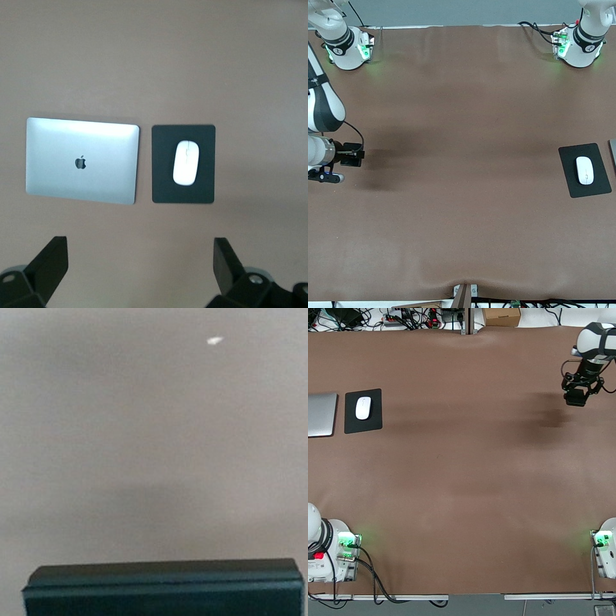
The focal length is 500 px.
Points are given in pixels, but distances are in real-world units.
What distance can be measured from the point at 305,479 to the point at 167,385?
7.7cm

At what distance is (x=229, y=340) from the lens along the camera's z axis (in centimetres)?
21.4

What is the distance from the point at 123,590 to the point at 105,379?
0.421ft

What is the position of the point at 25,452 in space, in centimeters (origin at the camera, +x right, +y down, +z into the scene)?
(-6.1, -0.4, 24.8)

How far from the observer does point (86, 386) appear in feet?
0.76

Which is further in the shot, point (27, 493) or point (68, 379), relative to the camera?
point (27, 493)

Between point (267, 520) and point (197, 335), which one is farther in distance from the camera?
point (267, 520)

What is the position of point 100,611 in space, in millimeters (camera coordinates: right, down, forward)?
(-13, 37, 121)

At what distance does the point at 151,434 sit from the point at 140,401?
0.02 metres

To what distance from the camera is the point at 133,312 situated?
0.711 ft

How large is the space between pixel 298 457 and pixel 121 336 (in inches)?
3.75

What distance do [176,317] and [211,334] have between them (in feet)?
0.05

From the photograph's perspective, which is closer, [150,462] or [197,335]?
[197,335]

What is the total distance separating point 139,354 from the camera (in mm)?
223

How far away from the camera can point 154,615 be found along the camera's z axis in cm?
12.0

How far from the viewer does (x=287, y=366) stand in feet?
0.70

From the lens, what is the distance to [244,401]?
0.726ft

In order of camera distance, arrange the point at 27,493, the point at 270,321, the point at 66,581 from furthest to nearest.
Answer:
the point at 27,493, the point at 270,321, the point at 66,581

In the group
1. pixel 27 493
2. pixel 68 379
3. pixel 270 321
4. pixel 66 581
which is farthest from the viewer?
pixel 27 493

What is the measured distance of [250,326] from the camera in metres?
0.21

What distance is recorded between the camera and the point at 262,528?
241mm

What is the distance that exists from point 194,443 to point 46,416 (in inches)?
2.73

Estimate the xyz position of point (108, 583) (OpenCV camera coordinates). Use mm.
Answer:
(-11, 30, 123)
